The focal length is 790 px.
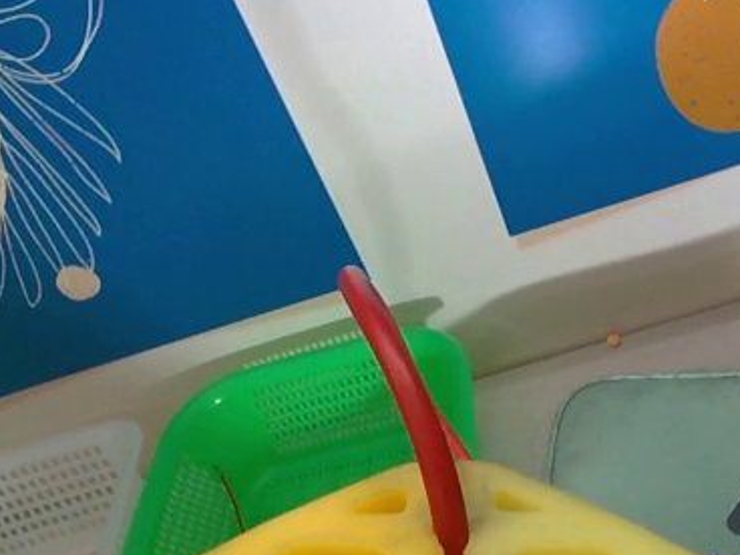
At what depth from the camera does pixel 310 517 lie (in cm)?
8.0

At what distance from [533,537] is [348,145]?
1.783 feet

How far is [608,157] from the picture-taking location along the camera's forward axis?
608 millimetres

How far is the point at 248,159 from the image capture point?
1.998ft

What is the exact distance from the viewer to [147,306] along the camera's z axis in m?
0.696

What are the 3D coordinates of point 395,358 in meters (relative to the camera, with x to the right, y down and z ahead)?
(0.003, 0.008, 0.083)

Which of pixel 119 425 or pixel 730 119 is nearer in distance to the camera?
pixel 730 119

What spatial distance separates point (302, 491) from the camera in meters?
0.699

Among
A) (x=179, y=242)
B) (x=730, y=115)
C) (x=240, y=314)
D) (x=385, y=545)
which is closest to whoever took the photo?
(x=385, y=545)

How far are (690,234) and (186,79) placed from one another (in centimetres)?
42.7

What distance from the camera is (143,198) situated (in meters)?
0.630

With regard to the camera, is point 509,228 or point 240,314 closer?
point 509,228

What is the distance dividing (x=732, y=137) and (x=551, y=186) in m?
0.148

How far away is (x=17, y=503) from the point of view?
0.744 m

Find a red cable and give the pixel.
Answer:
(413,383)

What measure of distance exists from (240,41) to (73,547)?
1.587 ft

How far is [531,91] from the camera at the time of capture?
573 mm

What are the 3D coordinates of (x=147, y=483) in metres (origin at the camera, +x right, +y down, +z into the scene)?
(-0.170, 0.159, 0.642)
